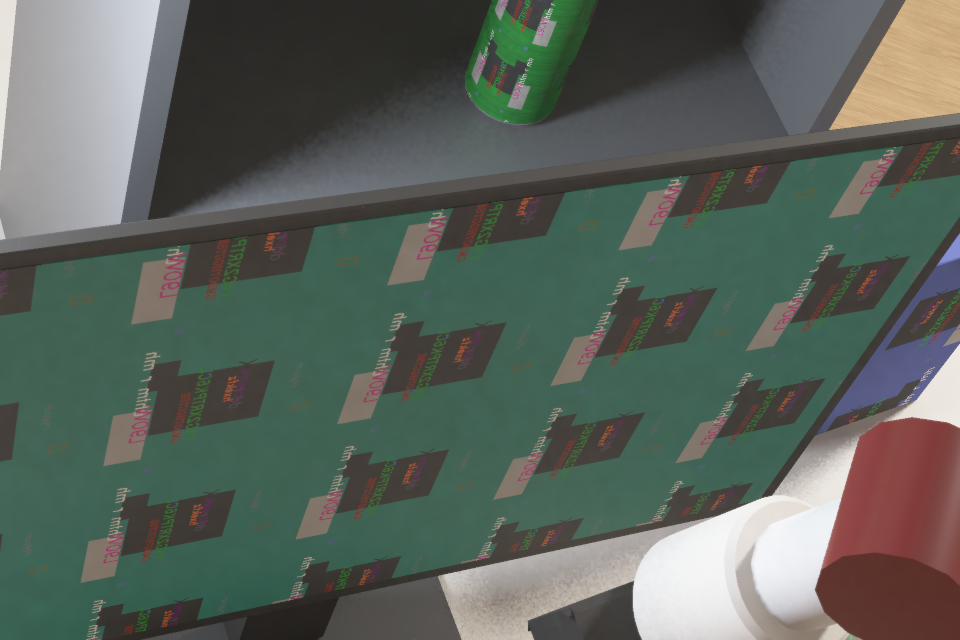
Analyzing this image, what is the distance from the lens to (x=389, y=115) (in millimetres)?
1105

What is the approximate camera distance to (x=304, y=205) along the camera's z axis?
0.812 meters

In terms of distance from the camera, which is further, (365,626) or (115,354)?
(365,626)

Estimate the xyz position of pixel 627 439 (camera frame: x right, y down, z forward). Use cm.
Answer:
(7.9, 6.4, 109.2)

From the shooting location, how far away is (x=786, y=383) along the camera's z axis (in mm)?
1103

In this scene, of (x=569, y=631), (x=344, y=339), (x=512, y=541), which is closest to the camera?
(x=569, y=631)

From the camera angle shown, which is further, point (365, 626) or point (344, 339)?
point (365, 626)

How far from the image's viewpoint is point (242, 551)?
3.418 feet

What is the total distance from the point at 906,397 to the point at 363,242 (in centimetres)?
67.4

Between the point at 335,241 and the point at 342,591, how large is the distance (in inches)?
13.74

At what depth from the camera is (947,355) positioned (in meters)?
1.381

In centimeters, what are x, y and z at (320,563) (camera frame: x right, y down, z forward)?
(-8.5, 13.0, 108.7)

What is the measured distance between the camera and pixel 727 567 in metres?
0.795

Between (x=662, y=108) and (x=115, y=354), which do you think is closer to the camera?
(x=115, y=354)

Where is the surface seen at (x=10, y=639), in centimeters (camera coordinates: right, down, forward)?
(-23.9, 16.2, 103.3)

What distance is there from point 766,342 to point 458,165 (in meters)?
0.191

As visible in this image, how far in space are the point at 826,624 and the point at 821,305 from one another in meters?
0.283

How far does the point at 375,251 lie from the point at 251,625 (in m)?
0.370

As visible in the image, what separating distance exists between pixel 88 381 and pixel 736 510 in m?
0.275

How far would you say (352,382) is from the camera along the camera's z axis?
93.5 centimetres

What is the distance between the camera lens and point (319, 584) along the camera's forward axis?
110.9cm

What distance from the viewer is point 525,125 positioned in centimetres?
112.6

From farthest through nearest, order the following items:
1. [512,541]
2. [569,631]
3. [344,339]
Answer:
1. [512,541]
2. [344,339]
3. [569,631]
